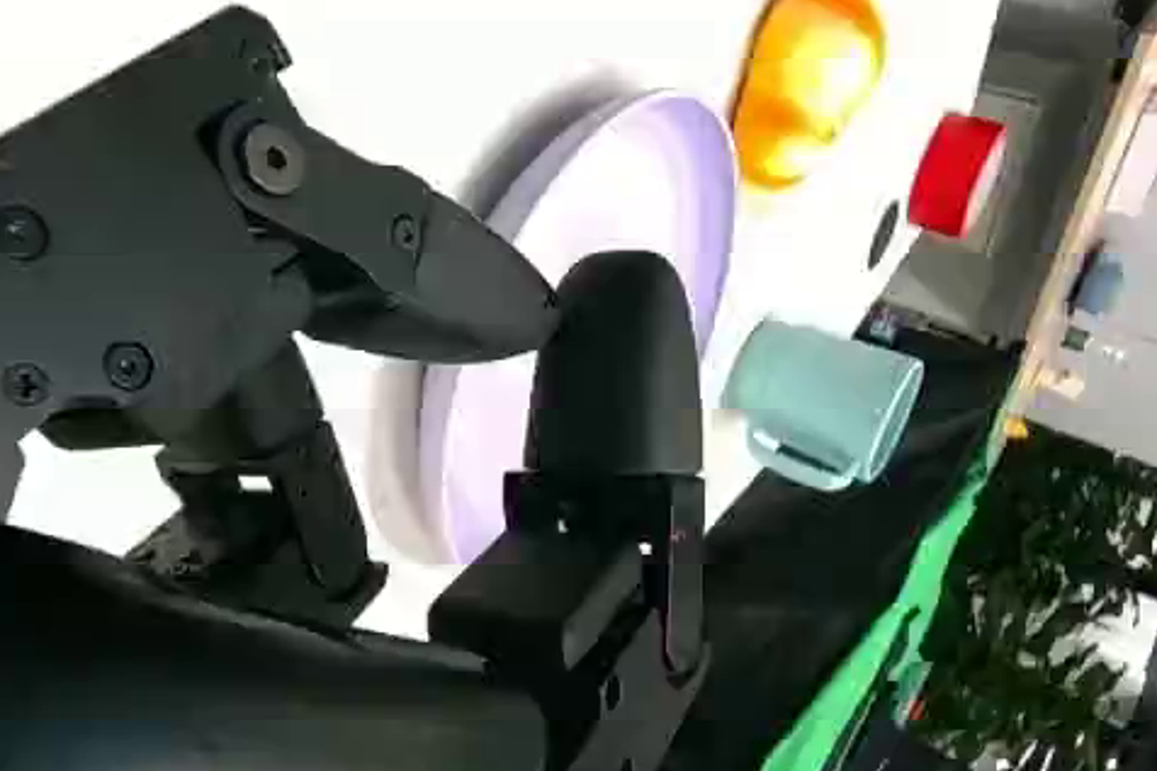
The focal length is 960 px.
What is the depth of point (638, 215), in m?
0.382
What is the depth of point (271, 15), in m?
0.206
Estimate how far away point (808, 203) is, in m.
0.569
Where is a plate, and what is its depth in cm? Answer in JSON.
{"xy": [638, 176], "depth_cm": 36.7}
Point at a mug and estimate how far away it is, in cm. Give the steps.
Location: (827, 400)
Edges: (789, 476), (842, 335)
Apparent span = sqrt((842 - 789)^2 + (476 - 335)^2) = 151 px
True span: about 9.2 cm
Depth = focal length * true span / apparent span = 960 * 9.2 / 151 = 58.5 cm
